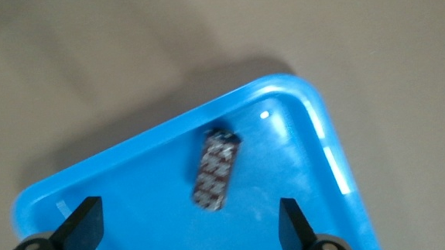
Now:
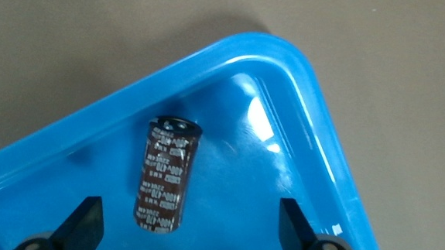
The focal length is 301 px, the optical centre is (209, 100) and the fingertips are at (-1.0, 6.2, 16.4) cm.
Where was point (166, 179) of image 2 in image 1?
[215, 173]
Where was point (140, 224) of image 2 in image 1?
[195, 205]
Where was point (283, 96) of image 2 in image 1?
[301, 117]
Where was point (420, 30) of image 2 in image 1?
[409, 66]
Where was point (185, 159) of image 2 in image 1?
[229, 159]
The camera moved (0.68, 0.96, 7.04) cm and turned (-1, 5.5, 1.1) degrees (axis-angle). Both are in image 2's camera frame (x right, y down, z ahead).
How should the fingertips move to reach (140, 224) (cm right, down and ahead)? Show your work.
Same point in image 1: (195, 205)
Lens distortion: small
Without the rotation = (195, 205) rotated by (1, -5.5, -1.1) degrees = (168, 201)
Parallax in x = 168 - 140 = 28 px
Pixels from centre = 168 - 209 = -41 px
Depth = (focal length · move right - pixels from centre · move ahead) / parallax = (301 · 0.68 - (-41) · 7.04) / 28 = (204.68 - (-288.64)) / 28 = 493.32 / 28 = 17.6 cm
Right of the camera = (x - centre x) · depth / focal length = (140 - 209) · 17.6 / 301 = -4.0 cm
Down from the camera = (y - centre y) · depth / focal length = (224 - 100) · 17.6 / 301 = 7.3 cm
Offset = (right, down, depth) - fingertips = (-4.0, 7.3, 17.6) - (-1.0, 6.2, 16.4) = (-3.0, 1.1, 1.2) cm
Would closing now pinch that exact spot? maybe
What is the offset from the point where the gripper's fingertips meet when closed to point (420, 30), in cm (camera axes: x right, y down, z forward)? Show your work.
Same point in image 1: (409, 66)
Lens distortion: small
Without the rotation = (409, 66) rotated by (1, -5.5, -1.1) degrees = (369, 59)
Parallax in x = 369 - 420 = -51 px
Pixels from centre = 369 - 209 = 160 px
Depth = (focal length · move right - pixels from centre · move ahead) / parallax = (301 · 0.68 - 160 · 7.04) / (-51) = (204.68 - 1126.4) / (-51) = -921.72 / (-51) = 18.1 cm
Right of the camera = (x - centre x) · depth / focal length = (420 - 209) · 18.1 / 301 = 12.7 cm
Down from the camera = (y - centre y) · depth / focal length = (30 - 100) · 18.1 / 301 = -4.2 cm
Offset = (right, down, depth) - fingertips = (12.7, -4.2, 18.1) - (-1.0, 6.2, 16.4) = (13.7, -10.4, 1.7) cm
Would closing now pinch that exact spot? no
